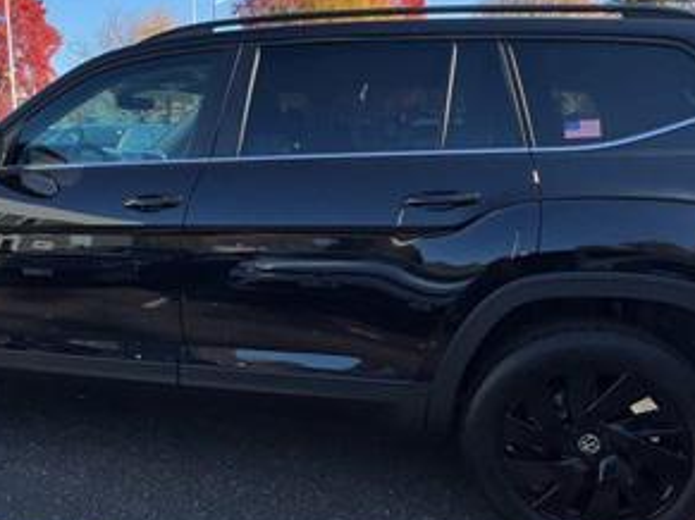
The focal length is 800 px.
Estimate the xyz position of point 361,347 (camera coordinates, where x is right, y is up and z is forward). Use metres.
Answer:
(0.05, -0.31, 2.84)

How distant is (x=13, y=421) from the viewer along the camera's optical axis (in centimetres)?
388

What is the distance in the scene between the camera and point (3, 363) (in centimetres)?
329

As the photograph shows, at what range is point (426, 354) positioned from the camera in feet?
9.18

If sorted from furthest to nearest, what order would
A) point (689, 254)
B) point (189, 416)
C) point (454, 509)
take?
point (189, 416), point (454, 509), point (689, 254)

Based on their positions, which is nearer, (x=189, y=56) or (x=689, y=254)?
(x=689, y=254)

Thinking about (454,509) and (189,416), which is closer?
(454,509)

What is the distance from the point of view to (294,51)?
10.00 ft

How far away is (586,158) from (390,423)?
115 centimetres

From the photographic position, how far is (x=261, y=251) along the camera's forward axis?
9.37ft

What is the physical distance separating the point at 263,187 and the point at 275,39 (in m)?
0.63

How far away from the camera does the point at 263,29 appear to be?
10.2 ft

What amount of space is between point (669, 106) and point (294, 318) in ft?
4.81

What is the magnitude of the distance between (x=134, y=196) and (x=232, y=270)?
1.60ft

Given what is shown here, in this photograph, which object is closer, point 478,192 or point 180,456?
point 478,192

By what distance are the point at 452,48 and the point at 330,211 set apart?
75 cm

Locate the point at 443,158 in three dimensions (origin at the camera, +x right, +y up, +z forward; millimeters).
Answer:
(326, 350, 2755)

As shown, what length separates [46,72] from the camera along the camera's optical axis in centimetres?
4688

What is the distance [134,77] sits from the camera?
320cm

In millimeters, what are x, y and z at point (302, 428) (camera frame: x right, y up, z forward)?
(-222, -811, 3844)

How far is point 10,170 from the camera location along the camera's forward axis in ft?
10.4

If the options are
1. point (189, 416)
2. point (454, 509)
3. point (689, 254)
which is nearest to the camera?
point (689, 254)

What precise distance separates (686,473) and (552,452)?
0.43 m
